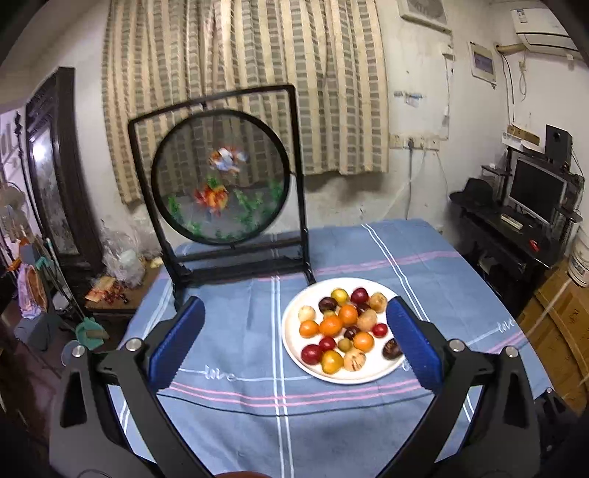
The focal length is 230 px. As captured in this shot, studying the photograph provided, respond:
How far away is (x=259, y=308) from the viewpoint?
19.32 inches

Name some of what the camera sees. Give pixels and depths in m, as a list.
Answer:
- table [239,423]: 0.259 m

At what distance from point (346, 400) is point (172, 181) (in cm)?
53.1

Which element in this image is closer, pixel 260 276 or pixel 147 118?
pixel 147 118

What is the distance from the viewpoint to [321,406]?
0.284 metres

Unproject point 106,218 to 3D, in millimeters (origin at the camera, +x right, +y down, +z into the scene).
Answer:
(-1276, -101, 1144)

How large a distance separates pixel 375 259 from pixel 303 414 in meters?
0.426

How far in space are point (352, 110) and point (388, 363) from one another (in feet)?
3.001

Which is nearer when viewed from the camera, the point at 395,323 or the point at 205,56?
the point at 395,323

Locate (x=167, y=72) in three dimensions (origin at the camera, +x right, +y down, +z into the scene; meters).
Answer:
(-0.606, -0.768, 0.746)

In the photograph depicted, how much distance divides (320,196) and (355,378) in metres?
0.988

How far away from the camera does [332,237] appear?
0.698 metres

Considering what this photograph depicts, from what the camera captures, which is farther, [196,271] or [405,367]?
[196,271]

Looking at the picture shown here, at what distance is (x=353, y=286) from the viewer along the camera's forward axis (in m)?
0.493

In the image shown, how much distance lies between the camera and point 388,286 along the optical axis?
49.0cm

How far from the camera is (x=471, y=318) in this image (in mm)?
357

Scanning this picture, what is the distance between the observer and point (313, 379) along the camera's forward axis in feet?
1.088

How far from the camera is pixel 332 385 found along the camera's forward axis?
0.316m
